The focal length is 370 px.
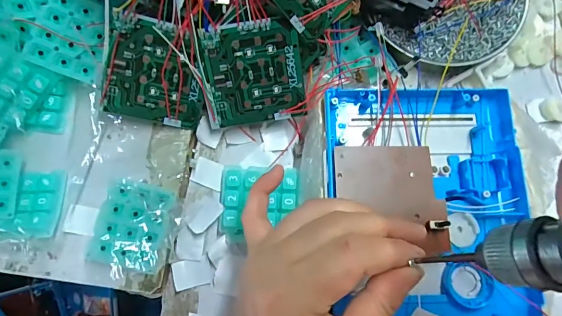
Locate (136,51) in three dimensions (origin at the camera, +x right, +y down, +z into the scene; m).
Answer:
(-0.099, -0.073, 0.253)

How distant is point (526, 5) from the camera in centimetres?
30.1

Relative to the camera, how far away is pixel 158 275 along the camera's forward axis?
0.263 m

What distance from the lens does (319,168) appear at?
0.851ft

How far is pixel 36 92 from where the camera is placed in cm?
27.2

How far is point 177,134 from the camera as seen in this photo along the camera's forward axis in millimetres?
285

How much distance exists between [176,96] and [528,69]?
0.293 metres

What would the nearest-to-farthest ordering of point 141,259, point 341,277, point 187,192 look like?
point 341,277, point 141,259, point 187,192

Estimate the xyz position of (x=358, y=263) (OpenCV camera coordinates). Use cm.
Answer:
(3.5, 4.8, 16.9)

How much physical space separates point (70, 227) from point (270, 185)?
154mm

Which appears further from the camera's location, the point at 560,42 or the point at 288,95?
the point at 560,42

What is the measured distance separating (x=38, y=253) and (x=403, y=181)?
265mm

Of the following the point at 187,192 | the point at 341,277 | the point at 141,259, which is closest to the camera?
the point at 341,277

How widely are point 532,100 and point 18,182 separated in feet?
1.329

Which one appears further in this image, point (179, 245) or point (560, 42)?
point (560, 42)

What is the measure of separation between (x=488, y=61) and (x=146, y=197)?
0.928ft

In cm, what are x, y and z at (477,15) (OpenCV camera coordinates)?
(16.1, -11.7, 30.3)

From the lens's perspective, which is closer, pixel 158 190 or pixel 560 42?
pixel 158 190

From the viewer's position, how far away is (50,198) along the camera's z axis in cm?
26.6

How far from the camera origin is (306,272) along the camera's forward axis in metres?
0.167

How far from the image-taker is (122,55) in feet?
0.828

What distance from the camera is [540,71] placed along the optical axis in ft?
1.036

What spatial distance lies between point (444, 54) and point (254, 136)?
0.169m
